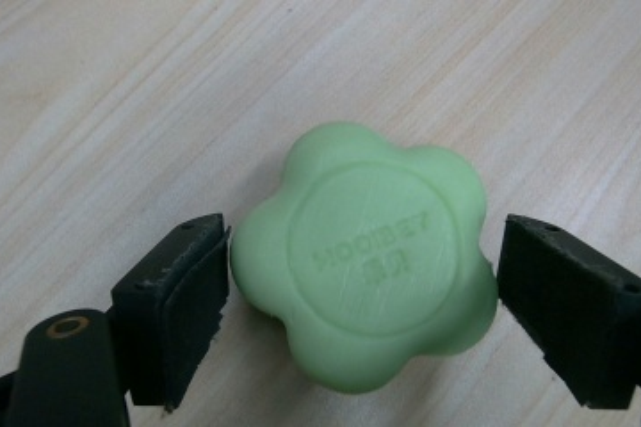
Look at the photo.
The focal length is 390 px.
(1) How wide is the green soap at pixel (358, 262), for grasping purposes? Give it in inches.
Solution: 2.4 in
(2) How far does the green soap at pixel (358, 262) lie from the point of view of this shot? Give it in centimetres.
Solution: 8.4 cm
